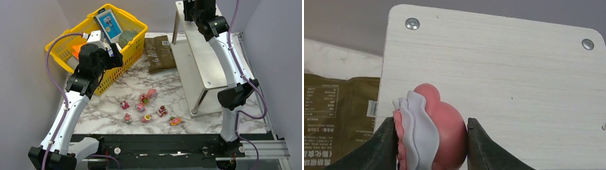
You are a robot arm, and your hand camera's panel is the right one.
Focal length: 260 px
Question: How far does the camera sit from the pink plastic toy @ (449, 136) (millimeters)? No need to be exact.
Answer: Roughly 124 mm from the viewpoint.

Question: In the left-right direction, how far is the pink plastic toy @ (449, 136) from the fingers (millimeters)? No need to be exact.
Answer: It comes to 8 mm right.

